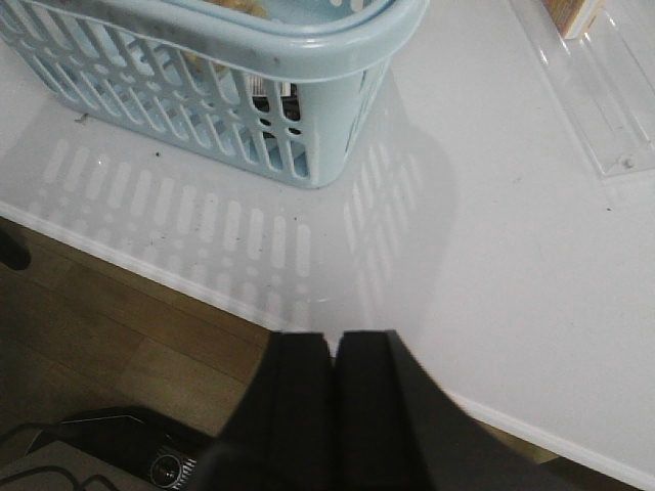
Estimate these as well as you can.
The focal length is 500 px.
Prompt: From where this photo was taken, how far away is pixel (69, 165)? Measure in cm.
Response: approximately 40.6 cm

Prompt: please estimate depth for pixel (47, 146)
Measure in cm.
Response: approximately 41.3 cm

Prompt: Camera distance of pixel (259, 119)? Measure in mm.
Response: approximately 312 mm

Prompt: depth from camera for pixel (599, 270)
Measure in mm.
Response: approximately 370 mm

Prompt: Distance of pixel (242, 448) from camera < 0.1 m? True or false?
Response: true

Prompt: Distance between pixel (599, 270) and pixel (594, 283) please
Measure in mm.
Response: approximately 12 mm

